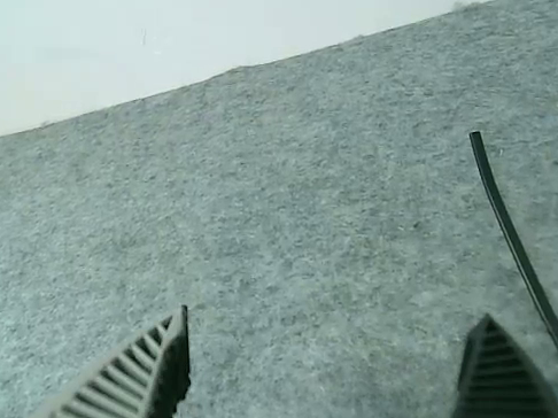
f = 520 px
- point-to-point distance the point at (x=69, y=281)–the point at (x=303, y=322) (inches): 6
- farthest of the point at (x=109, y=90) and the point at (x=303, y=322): point at (x=109, y=90)
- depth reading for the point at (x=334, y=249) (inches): 11
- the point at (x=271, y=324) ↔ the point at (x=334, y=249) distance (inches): 2
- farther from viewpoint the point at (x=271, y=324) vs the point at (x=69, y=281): point at (x=69, y=281)
